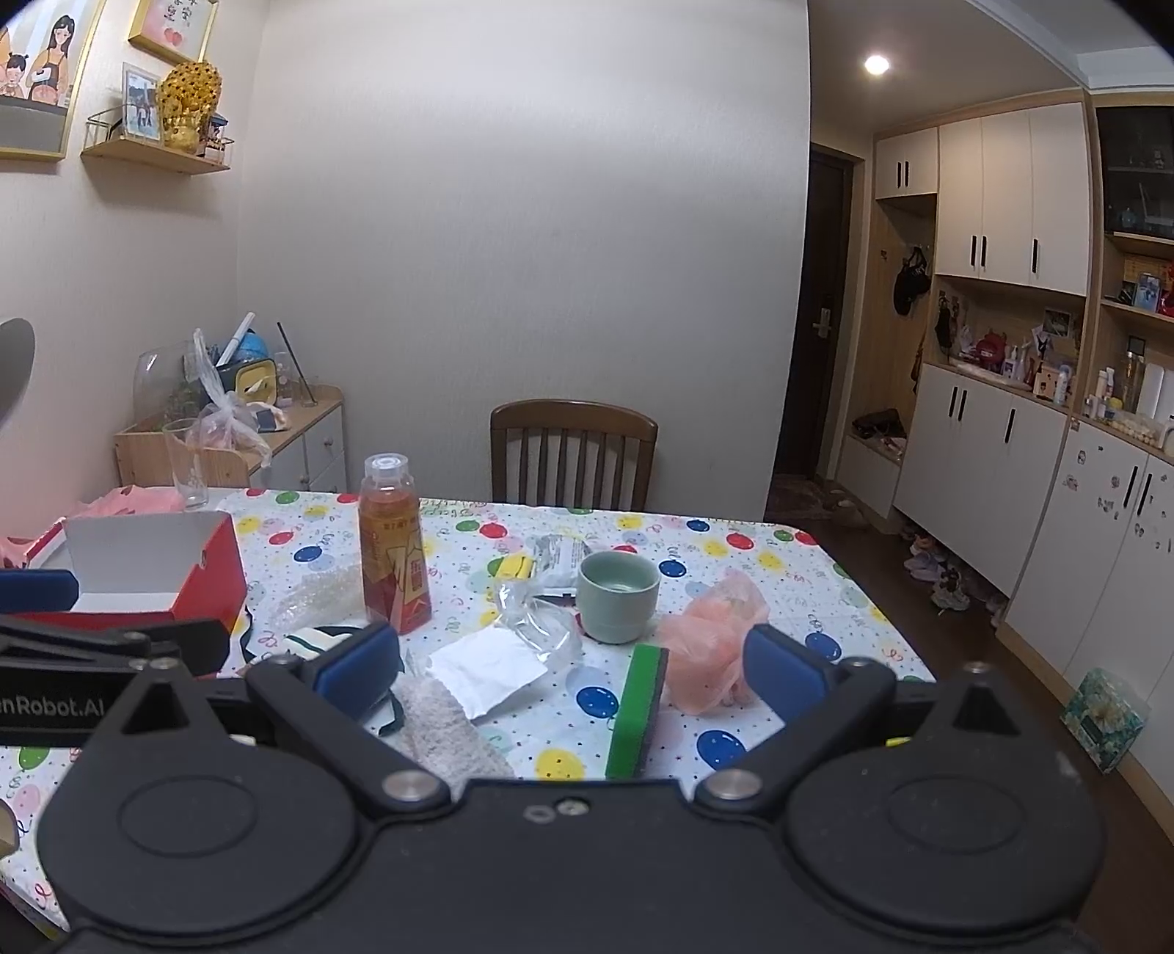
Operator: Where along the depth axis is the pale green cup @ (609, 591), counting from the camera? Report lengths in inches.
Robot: Around 22 in.
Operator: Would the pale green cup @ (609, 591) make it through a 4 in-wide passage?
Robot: Yes.
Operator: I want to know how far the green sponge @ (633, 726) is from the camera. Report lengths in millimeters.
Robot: About 382 mm from the camera.
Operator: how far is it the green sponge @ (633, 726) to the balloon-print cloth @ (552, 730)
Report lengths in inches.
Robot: The distance is about 4 in.
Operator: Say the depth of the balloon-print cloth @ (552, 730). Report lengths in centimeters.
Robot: I'd estimate 46 cm.
